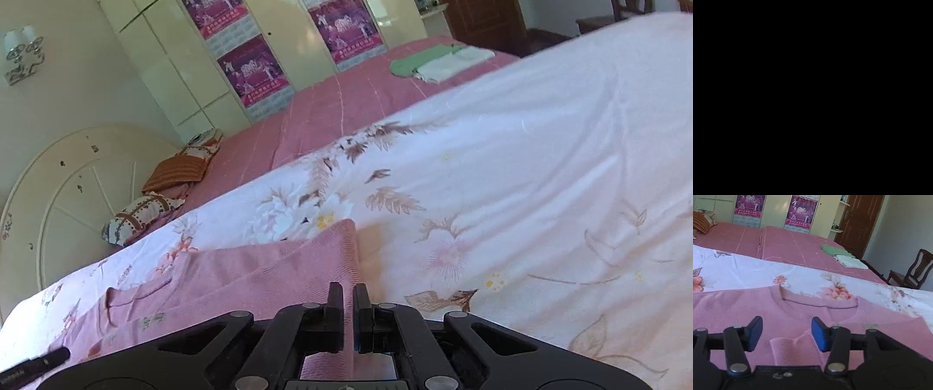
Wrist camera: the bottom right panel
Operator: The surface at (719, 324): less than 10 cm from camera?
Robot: No
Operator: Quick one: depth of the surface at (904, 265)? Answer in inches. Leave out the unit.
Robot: 100.7
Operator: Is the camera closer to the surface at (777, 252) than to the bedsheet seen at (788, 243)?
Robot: Yes
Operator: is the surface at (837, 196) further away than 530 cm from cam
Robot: No
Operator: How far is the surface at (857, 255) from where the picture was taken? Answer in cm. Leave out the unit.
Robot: 346.2
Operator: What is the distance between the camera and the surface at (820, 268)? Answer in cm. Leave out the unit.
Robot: 107.9
